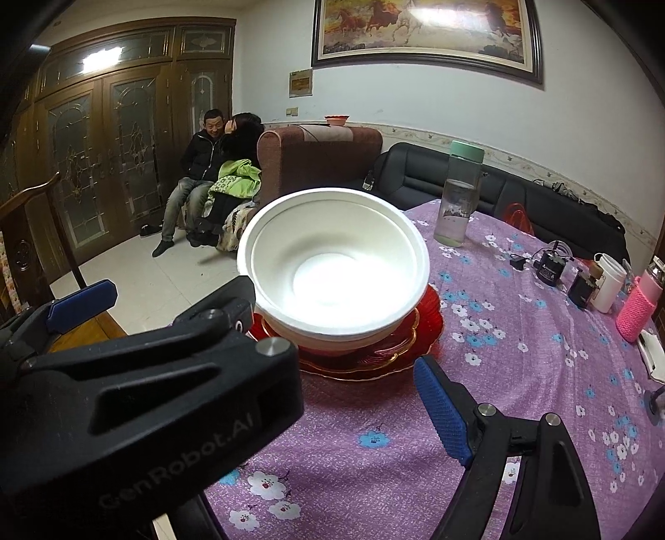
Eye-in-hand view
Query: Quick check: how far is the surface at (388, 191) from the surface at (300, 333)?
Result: 61.6 inches
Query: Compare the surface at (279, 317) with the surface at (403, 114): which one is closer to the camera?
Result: The surface at (279, 317)
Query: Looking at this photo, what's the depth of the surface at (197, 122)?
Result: 87.2 inches
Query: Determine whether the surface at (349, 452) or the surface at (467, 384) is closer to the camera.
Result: The surface at (349, 452)
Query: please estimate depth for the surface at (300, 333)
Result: 6.7 inches
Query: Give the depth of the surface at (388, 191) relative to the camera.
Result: 60.5 inches
